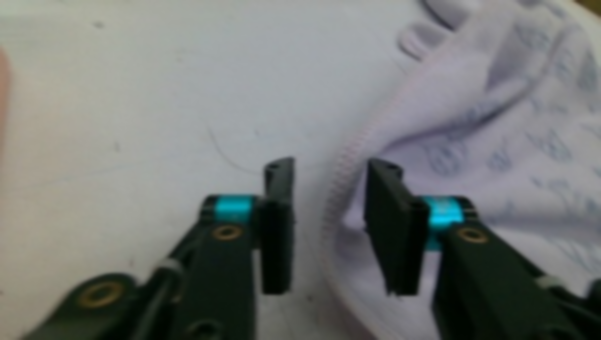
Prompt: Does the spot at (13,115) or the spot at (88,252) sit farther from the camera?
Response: spot at (13,115)

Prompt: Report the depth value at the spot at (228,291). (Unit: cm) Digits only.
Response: 5.4

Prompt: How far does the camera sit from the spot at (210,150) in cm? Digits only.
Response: 15.0

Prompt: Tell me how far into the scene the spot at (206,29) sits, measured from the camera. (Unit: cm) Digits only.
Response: 20.8

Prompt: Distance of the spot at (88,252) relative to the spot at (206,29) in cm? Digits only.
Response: 15.9

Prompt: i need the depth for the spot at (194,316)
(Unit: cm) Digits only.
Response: 4.9

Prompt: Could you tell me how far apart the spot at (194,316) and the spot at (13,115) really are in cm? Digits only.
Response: 15.5

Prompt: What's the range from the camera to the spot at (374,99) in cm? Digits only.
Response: 19.7

